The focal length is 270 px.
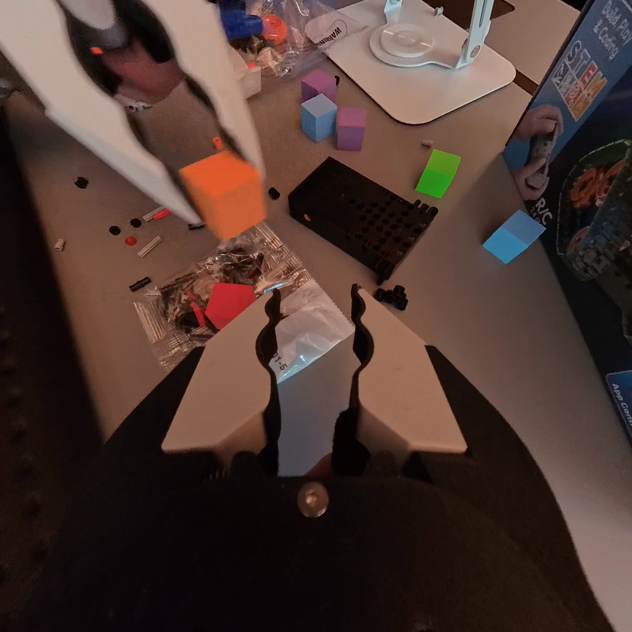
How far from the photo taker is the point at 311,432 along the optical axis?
0.582 ft

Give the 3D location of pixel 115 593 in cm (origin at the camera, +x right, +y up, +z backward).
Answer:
(-2.9, -4.1, -3.9)

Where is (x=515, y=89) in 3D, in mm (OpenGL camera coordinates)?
(224, 254, -297)

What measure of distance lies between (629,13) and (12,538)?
1.457ft

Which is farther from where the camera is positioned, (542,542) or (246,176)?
(246,176)

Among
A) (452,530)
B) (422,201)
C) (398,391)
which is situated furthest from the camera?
(422,201)

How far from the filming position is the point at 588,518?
0.521 feet

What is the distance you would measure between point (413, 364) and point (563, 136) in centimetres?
23.7

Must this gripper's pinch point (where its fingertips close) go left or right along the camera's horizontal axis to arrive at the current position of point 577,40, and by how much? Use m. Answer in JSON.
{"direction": "right", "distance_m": 0.175}

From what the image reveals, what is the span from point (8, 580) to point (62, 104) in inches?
8.97

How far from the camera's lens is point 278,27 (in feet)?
0.969

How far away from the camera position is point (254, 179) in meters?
0.121

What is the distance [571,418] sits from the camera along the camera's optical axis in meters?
0.178

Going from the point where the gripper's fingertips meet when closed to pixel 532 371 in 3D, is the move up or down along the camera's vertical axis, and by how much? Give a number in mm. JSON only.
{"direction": "down", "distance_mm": 54}

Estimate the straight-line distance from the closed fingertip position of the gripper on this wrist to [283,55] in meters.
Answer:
0.296

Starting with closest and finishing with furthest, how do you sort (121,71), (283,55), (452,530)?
(452,530) < (121,71) < (283,55)

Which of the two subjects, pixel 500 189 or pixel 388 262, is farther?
pixel 500 189

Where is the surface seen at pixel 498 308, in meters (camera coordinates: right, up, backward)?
(0.143, 0.006, -0.207)

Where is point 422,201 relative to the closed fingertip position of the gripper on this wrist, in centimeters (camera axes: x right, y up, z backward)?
(9.7, 9.0, -9.1)

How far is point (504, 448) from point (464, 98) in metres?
0.367

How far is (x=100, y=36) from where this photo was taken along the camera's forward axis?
0.410 feet

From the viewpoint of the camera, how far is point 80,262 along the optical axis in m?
0.224

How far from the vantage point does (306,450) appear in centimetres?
17.4

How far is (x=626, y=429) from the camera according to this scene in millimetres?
172

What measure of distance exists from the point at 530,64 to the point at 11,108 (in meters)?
0.590

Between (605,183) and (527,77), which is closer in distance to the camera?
(605,183)

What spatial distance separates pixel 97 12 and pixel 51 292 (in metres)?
0.179
